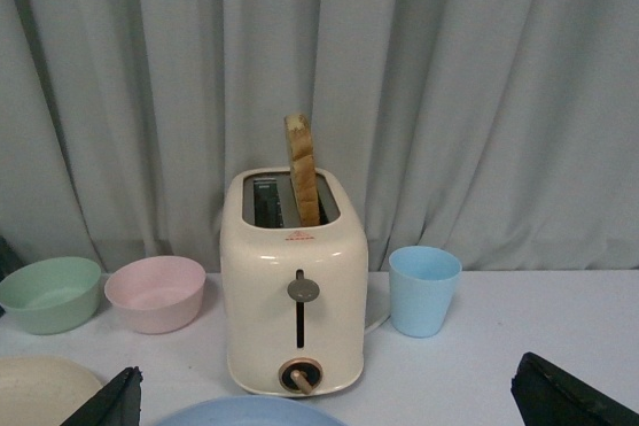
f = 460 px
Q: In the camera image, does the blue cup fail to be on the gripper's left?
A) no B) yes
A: B
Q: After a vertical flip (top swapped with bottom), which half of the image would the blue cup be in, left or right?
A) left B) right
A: B
